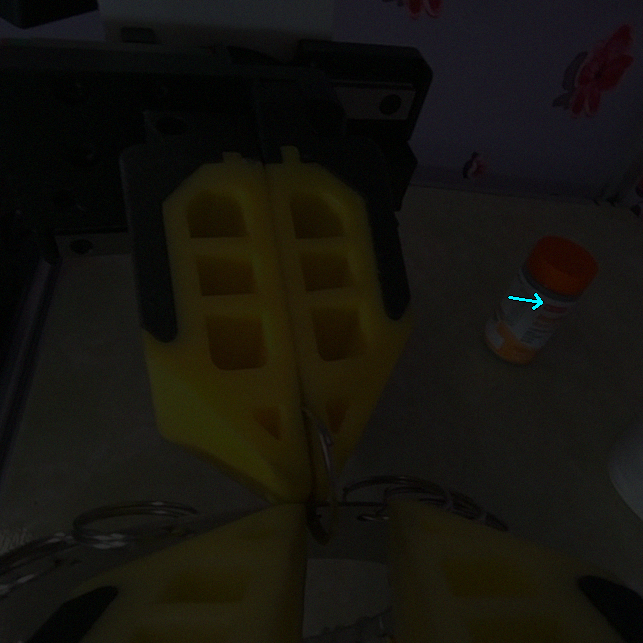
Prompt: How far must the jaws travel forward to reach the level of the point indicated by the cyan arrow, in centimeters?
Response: approx. 31.2 centimetres

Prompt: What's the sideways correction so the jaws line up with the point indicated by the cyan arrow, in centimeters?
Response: right: 16.0 centimetres

